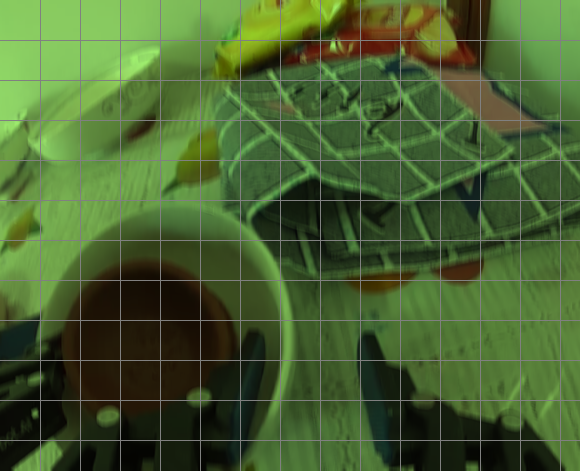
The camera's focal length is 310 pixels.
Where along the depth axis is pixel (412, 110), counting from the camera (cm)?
19.6 cm from the camera.
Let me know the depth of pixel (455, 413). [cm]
It's about 6.3 cm away.
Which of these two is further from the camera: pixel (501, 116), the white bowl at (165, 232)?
Farther: pixel (501, 116)
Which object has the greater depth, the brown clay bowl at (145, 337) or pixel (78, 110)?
Pixel (78, 110).
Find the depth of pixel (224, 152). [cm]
Pixel (224, 152) sits about 16.2 cm away.
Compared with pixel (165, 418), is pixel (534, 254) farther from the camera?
Yes
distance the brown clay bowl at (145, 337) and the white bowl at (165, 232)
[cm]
I get 4.8 cm.
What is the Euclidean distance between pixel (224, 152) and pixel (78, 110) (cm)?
I get 35.3 cm.
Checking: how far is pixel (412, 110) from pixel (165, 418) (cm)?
Around 22.4 cm.
